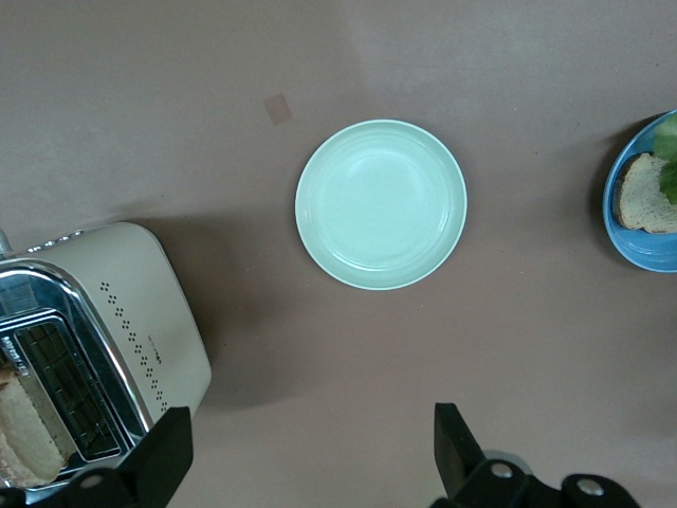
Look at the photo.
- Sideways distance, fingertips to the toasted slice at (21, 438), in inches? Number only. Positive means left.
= 10.0
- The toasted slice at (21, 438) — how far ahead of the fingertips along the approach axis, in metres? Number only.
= 0.164
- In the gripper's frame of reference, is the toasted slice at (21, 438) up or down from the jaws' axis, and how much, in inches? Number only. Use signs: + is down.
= 4.0
